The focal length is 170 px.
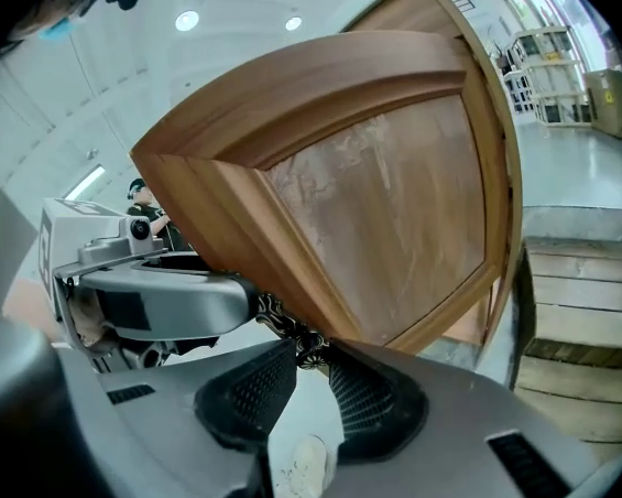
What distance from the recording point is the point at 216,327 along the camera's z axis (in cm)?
6.9

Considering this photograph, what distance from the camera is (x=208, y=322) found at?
0.223 ft

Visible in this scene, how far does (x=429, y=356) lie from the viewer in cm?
40.5

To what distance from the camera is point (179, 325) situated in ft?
0.21

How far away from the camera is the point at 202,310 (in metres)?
0.07

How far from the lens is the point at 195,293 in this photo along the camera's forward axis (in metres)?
0.07

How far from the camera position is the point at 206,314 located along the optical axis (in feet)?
0.22

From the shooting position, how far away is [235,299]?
0.278 feet
